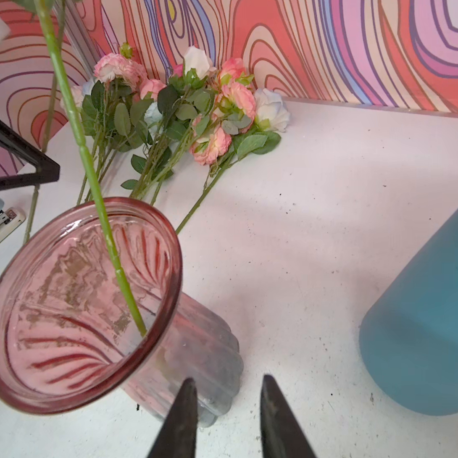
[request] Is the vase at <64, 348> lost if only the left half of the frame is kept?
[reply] no
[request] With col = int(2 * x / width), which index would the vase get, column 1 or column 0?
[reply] column 0
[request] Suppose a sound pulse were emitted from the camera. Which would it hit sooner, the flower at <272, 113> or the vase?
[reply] the vase
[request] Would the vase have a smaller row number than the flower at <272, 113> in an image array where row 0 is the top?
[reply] no
